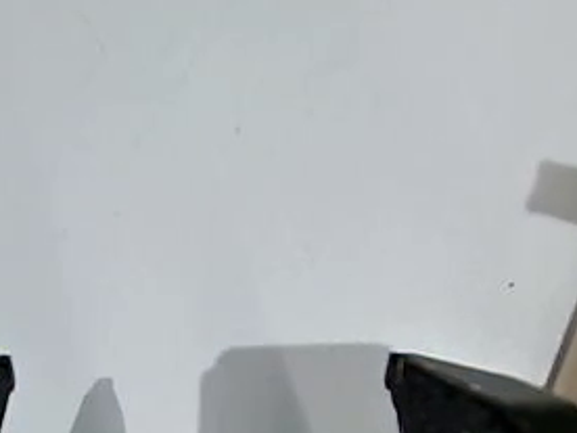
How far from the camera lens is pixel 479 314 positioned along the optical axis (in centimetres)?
12.7

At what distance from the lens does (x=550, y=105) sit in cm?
14.4

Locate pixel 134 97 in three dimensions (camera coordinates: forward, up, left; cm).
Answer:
(16.5, 3.0, 3.9)

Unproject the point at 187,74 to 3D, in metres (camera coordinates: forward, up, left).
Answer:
(0.165, 0.035, 0.026)

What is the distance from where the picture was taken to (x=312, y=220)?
142mm

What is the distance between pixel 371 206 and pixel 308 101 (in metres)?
0.031

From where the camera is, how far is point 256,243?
5.58 inches

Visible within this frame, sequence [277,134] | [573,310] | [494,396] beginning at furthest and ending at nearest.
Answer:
[277,134], [573,310], [494,396]

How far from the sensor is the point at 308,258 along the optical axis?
0.138 m

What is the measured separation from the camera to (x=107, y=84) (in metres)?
0.168

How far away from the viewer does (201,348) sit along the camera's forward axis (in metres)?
0.132

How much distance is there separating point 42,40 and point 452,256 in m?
0.123

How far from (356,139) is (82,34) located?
8.2 centimetres

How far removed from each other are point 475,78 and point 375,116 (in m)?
0.021

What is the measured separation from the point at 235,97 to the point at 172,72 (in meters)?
0.019

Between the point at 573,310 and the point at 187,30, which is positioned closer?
the point at 573,310

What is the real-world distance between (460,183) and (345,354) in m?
0.043

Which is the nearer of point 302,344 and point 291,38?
point 302,344

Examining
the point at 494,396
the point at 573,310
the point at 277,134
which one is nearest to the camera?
the point at 494,396

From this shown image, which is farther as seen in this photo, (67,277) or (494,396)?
(67,277)

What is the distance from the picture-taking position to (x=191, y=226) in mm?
146

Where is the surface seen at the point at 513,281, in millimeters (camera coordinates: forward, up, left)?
(129, -13, -43)

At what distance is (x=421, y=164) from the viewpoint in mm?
143
